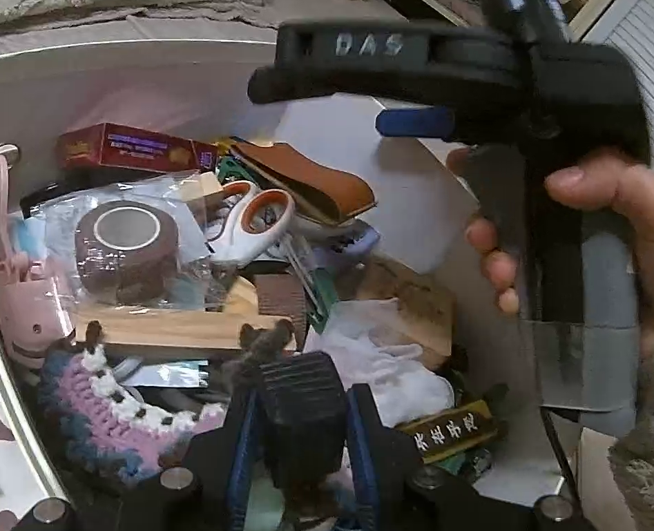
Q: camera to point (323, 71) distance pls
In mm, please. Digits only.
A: 124
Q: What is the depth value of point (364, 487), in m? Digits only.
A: 0.078
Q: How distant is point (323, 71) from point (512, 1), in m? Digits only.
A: 0.071
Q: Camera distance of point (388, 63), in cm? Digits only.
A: 11.7
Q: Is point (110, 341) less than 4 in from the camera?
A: No.
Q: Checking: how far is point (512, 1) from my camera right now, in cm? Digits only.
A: 11.2
